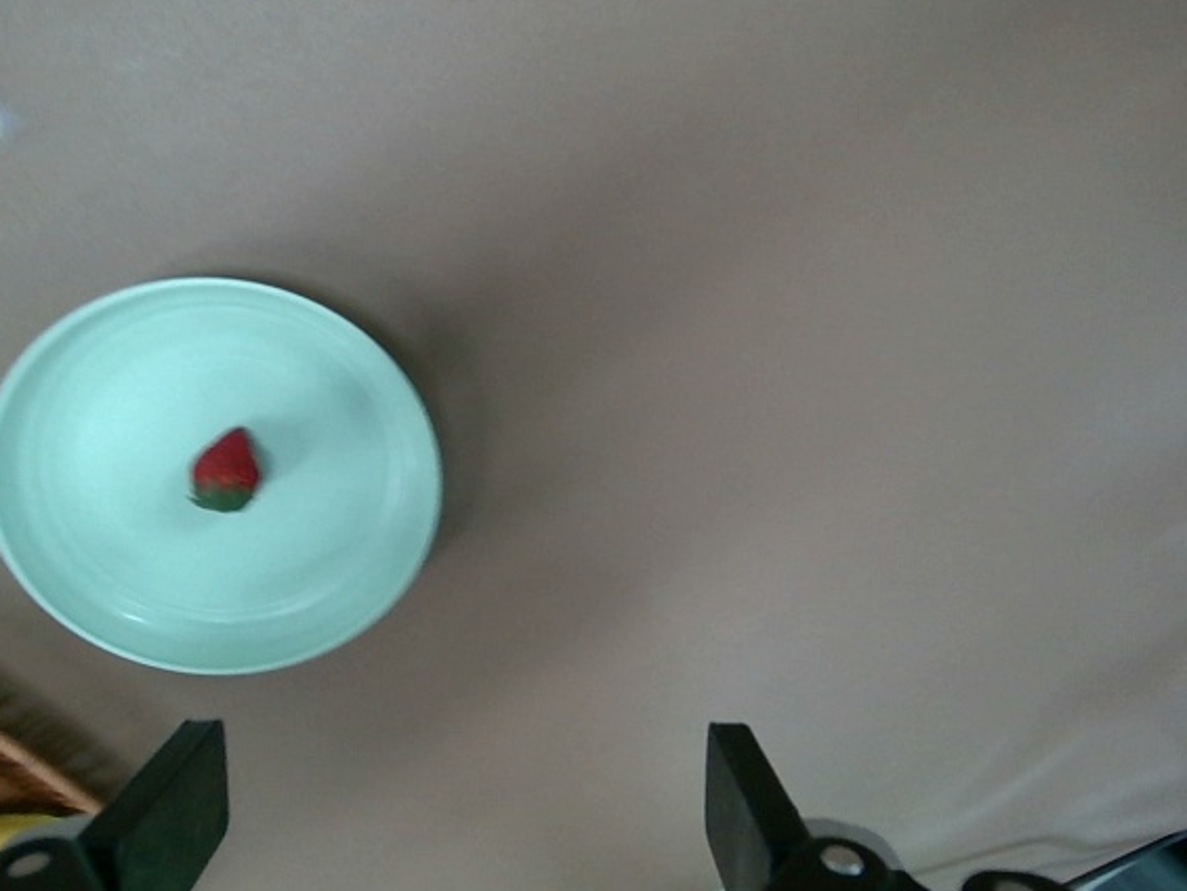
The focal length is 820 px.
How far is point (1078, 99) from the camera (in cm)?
42.5
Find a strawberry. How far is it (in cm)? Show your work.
Location: (227, 475)
Edge pixels: (225, 433), (225, 511)
Apparent span = 511 - 433 = 78 px
Real span ~ 3.6 cm
Distance from the camera = focal length * real span / apparent span = 820 * 3.6 / 78 = 37.8 cm
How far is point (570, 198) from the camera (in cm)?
38.6
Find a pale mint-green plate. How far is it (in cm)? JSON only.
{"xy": [101, 417], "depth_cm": 37.0}
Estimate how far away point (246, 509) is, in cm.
39.9
